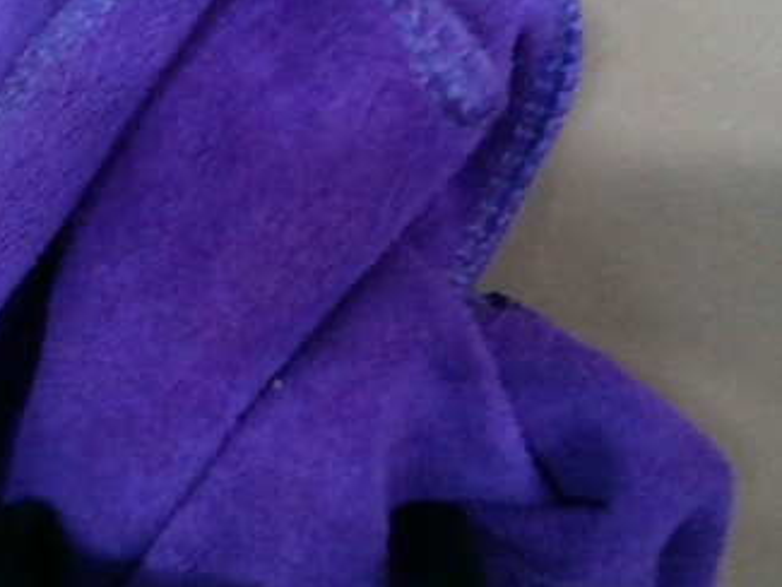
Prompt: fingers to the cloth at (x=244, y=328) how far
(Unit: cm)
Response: 5.9 cm

